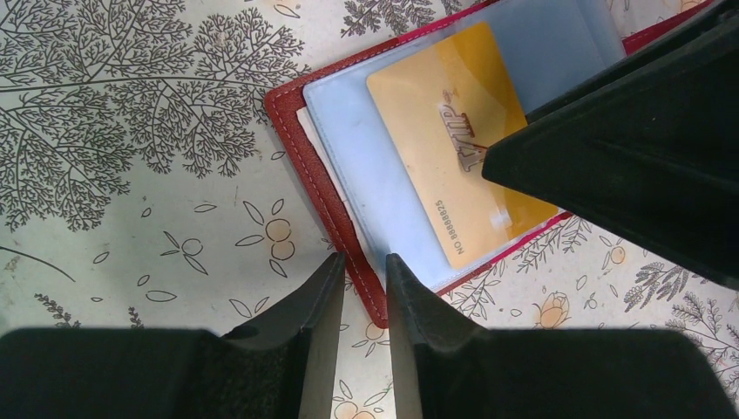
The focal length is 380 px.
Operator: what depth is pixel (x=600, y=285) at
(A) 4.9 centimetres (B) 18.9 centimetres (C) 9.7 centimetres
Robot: B
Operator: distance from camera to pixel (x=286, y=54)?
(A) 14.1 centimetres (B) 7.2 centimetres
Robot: A
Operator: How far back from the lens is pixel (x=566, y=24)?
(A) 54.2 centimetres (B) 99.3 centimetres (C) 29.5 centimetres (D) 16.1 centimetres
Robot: D
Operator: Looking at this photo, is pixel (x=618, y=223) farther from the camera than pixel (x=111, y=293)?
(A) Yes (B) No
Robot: B
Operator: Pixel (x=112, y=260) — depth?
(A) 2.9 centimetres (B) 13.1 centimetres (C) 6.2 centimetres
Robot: B
